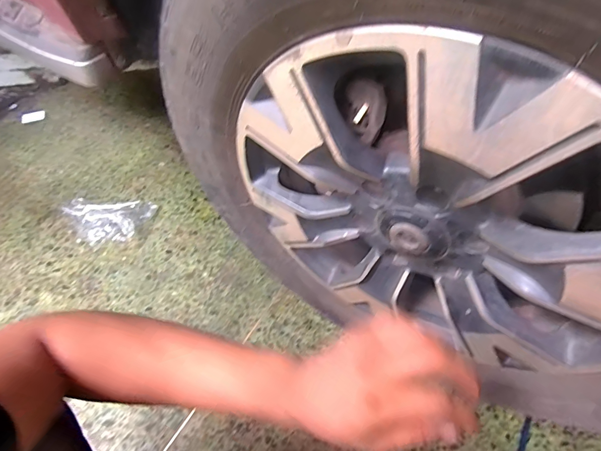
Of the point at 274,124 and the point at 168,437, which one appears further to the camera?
the point at 168,437

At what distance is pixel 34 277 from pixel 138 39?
647 mm

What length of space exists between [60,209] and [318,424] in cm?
95.7

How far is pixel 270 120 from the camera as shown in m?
0.400

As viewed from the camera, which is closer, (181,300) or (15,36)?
(15,36)

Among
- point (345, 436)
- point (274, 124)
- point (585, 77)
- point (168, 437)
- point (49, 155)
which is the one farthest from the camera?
point (49, 155)

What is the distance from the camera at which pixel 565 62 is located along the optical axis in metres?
0.211

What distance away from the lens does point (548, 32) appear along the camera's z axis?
0.659 feet

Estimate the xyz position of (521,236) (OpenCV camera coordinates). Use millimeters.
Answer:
(206, 10, 339)

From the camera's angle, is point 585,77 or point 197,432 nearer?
point 585,77

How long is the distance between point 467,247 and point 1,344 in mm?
450

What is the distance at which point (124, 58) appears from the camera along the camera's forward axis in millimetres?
556

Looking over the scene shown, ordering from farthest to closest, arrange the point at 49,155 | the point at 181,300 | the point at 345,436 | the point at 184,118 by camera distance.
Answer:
1. the point at 49,155
2. the point at 181,300
3. the point at 184,118
4. the point at 345,436

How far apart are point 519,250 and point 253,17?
0.306m

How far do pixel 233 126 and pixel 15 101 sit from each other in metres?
1.151

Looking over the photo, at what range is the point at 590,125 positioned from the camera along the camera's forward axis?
22.8 cm

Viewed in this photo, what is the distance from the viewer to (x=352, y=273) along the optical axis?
0.566 m

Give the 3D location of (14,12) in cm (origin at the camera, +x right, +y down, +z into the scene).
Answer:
(-43.5, -32.4, 55.3)

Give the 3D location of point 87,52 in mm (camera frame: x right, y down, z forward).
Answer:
(-294, -238, 501)

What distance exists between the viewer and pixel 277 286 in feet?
2.963

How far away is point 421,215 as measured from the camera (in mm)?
401

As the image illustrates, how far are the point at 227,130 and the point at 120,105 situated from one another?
38.32 inches

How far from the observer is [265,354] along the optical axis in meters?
0.331
